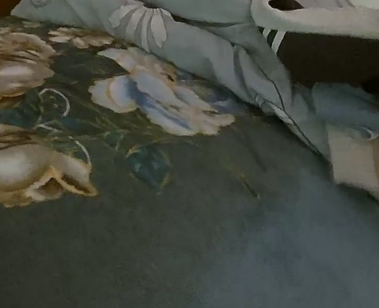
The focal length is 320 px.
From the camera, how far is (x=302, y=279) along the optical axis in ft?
0.697

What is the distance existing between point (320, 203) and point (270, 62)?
0.188 metres

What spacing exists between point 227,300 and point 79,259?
0.095 m

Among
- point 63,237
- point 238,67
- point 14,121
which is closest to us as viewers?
point 63,237

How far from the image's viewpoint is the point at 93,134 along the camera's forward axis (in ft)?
0.855

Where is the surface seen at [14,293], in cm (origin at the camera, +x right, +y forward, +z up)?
(-9.6, 14.0, -7.0)

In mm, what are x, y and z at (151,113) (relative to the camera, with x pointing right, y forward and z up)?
(-37, 313, 41)

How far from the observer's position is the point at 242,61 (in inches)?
15.36

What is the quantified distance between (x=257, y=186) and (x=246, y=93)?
0.155 metres

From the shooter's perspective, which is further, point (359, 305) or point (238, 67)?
point (238, 67)

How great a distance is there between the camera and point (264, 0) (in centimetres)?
38.5

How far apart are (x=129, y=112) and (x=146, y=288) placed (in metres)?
0.180

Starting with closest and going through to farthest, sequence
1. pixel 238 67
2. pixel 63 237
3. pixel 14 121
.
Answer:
pixel 63 237 < pixel 14 121 < pixel 238 67

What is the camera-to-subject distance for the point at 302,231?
25.3cm

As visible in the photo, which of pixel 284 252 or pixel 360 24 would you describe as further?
pixel 360 24

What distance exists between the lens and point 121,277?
0.170 m

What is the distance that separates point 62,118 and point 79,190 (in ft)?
0.290

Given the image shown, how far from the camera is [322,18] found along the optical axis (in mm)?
345

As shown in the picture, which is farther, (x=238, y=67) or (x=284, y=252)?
(x=238, y=67)

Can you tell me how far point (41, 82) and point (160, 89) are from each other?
130mm

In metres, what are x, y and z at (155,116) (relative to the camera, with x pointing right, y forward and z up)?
(-0.033, 0.310, 0.037)

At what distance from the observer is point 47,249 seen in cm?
16.7

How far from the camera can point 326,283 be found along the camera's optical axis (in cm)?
21.8
